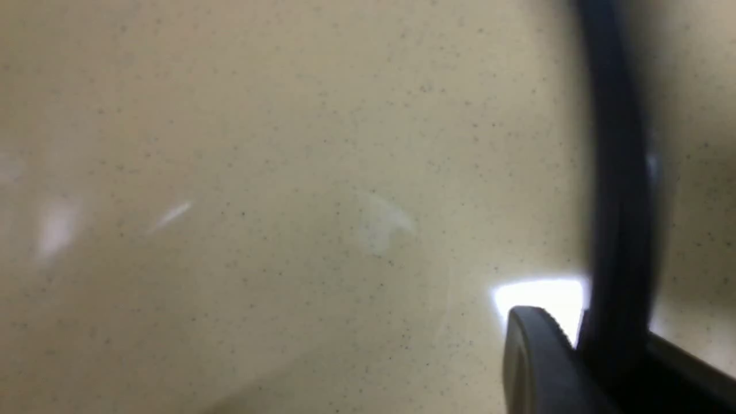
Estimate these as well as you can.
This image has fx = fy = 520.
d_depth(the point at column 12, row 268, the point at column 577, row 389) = 0.060 m
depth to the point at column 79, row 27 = 0.134 m
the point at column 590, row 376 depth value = 0.090 m
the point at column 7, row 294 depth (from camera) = 0.144 m
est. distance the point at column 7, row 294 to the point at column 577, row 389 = 0.147 m
